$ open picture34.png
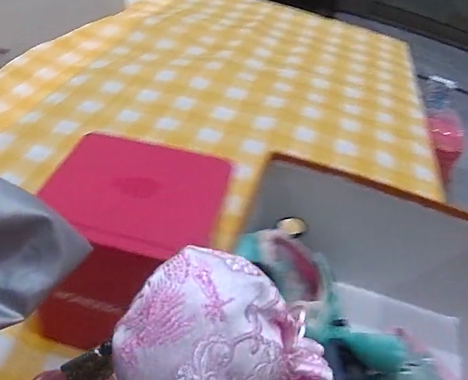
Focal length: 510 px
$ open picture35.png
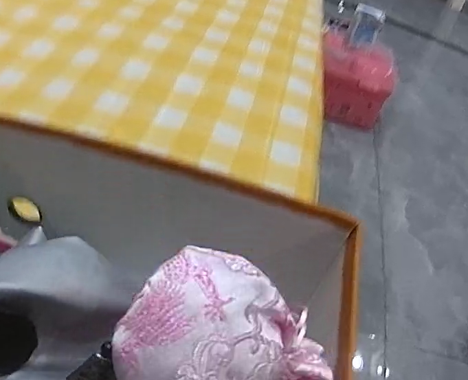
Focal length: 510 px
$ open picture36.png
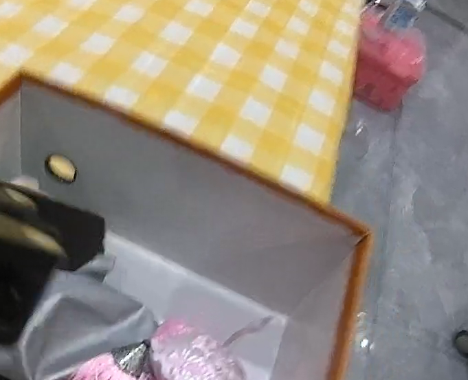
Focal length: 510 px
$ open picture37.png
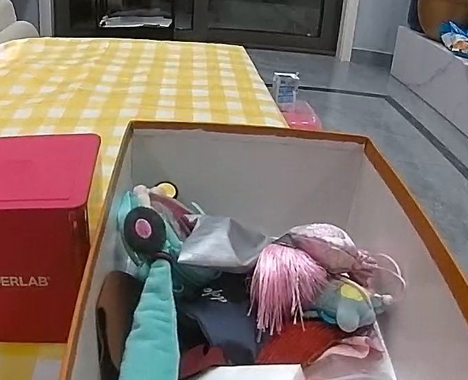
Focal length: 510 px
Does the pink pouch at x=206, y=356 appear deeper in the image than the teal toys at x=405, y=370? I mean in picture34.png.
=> No
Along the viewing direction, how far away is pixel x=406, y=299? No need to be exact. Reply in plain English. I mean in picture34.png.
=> The estimated depth of pixel x=406, y=299 from the camera is 436 millimetres.
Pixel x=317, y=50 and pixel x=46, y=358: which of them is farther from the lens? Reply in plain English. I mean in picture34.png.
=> Depth comparison of pixel x=317, y=50 and pixel x=46, y=358: the farther is pixel x=317, y=50.
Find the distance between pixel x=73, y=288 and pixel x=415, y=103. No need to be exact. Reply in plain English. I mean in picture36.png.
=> From pixel x=73, y=288 to pixel x=415, y=103 it is 1300 millimetres.
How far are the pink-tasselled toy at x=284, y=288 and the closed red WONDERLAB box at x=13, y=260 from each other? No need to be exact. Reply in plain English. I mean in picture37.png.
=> A straight line from the pink-tasselled toy at x=284, y=288 to the closed red WONDERLAB box at x=13, y=260 would be 179 millimetres long.
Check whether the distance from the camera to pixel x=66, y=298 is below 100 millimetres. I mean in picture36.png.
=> No
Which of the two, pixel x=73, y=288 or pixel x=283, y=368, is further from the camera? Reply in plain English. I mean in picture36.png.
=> Between pixel x=73, y=288 and pixel x=283, y=368, the greater distance from the camera belongs to pixel x=283, y=368.
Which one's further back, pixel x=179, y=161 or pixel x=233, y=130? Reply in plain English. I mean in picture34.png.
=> Between pixel x=233, y=130 and pixel x=179, y=161, the one that lies farther from the camera is pixel x=233, y=130.
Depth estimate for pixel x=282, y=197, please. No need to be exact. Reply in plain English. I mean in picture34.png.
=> The depth of pixel x=282, y=197 is 416 millimetres.
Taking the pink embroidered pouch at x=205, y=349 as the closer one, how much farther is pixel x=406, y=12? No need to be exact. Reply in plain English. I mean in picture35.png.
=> The front-to-back separation from the pink embroidered pouch at x=205, y=349 back to pixel x=406, y=12 is 1978 millimetres.
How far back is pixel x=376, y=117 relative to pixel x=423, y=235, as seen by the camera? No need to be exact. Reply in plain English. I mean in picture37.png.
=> Taking pixel x=423, y=235 as the reference, pixel x=376, y=117 is farther away by 1767 millimetres.
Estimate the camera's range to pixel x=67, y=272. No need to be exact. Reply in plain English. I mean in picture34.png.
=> Along the camera's viewing axis, pixel x=67, y=272 is 176 millimetres out.
